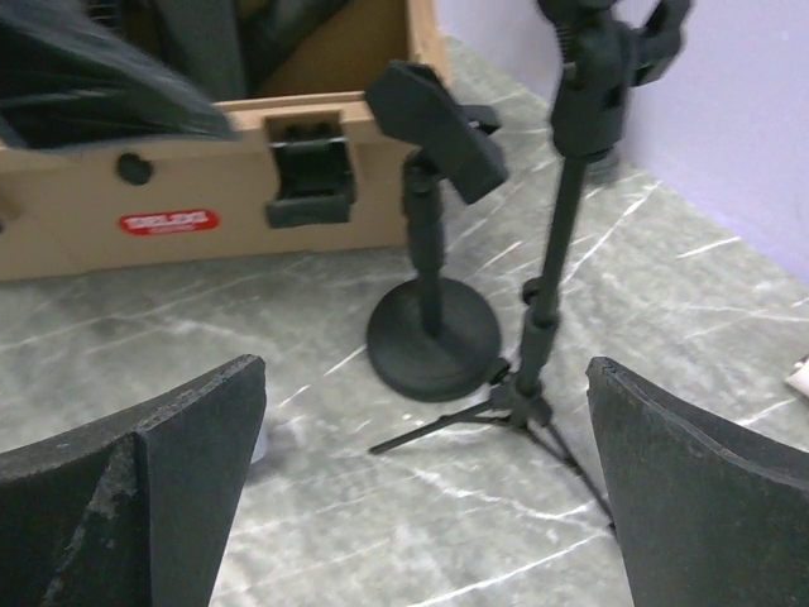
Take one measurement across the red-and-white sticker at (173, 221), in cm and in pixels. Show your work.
Physical size: about 7.7 cm
Opposite edges: (120, 227), (217, 218)
Size in the image = sqrt((217 - 120)^2 + (227 - 218)^2) = 97 px
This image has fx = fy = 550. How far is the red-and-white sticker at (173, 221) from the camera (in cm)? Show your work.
Depth = focal length * physical size / size in the image = 550 * 7.7 / 97 = 43.7 cm
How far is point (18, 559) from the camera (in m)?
0.065
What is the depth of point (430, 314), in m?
0.409
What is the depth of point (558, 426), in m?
0.408
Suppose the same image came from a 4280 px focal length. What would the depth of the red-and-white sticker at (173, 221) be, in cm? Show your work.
Depth = focal length * physical size / size in the image = 4280 * 7.7 / 97 = 339.8 cm
